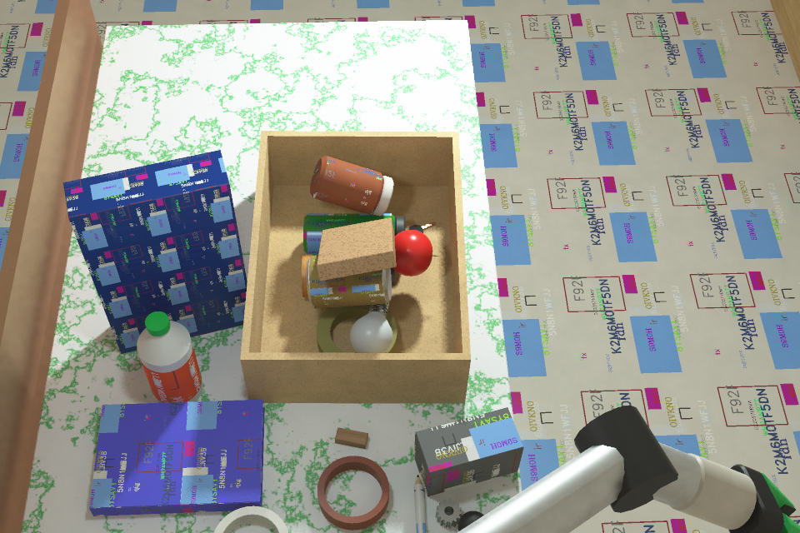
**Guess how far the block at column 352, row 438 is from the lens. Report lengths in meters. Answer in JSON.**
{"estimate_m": 1.44}

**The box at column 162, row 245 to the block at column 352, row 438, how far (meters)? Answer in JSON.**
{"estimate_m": 0.36}

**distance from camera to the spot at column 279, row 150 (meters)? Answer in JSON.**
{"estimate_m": 1.64}

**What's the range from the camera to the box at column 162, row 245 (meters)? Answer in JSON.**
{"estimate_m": 1.36}

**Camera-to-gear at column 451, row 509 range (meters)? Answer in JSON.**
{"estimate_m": 1.39}

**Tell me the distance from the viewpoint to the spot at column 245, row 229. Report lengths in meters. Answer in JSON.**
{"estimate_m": 1.66}

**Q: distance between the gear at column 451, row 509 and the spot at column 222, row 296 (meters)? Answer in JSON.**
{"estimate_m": 0.43}

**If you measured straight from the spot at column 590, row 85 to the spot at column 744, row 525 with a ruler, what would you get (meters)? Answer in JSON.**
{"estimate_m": 2.15}

